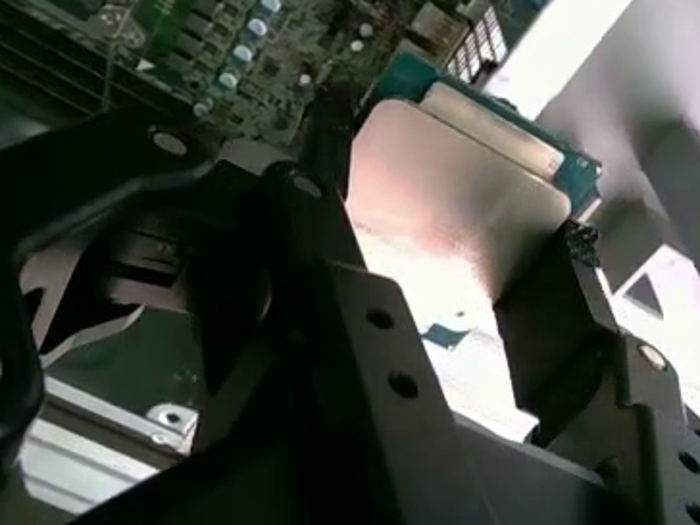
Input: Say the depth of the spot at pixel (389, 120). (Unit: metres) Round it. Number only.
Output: 0.13
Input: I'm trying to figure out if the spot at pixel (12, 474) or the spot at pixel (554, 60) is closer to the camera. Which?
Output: spot at pixel (12, 474)
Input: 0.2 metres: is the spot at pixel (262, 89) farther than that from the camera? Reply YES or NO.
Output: YES.
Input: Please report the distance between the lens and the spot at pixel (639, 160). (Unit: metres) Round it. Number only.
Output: 0.37
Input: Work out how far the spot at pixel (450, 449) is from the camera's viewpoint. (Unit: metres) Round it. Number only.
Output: 0.07
